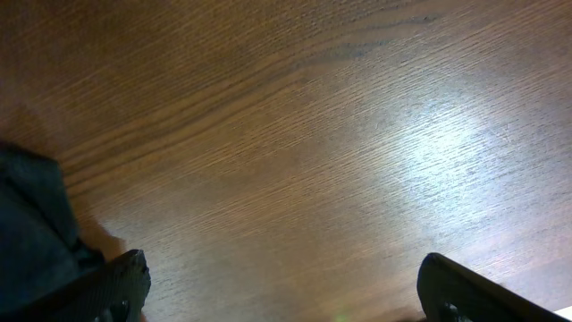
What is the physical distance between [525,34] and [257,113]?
20.1 centimetres

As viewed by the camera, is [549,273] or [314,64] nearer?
[314,64]

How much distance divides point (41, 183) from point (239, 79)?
18.5cm

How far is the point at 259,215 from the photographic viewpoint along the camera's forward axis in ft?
0.854

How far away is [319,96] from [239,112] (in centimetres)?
6.1

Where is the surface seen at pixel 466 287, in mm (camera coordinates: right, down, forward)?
(46, 32, 71)

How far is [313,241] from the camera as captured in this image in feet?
0.907

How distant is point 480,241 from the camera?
0.289 meters

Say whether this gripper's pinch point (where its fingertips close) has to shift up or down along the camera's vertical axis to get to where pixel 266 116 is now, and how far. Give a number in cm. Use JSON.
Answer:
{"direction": "up", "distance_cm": 6.8}

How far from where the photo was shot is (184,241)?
268 mm

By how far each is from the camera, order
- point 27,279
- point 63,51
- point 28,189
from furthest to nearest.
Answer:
point 27,279 → point 28,189 → point 63,51

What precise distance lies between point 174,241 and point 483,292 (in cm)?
25.3

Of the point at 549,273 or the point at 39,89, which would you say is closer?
the point at 39,89

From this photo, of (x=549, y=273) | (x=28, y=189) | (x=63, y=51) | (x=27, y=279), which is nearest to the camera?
(x=63, y=51)

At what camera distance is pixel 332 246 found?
28.1 centimetres

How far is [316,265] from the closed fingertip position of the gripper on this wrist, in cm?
21.0

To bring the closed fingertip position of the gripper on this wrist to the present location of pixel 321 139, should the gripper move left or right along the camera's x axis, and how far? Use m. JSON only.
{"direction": "right", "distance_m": 0.030}

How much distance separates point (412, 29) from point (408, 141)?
0.085 metres

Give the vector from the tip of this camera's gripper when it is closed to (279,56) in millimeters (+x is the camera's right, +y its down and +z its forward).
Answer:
(-3, -107, 109)

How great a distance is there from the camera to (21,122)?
213 mm

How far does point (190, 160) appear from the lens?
234mm

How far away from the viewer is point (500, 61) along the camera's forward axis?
21.4cm

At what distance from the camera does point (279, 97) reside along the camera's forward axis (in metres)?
0.216

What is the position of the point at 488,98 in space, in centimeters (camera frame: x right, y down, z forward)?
(16.1, -4.8, 22.6)

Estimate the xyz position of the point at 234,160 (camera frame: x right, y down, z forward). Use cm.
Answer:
(-4.0, 0.1, 23.6)

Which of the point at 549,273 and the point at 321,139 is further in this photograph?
the point at 549,273

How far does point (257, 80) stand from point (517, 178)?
247mm
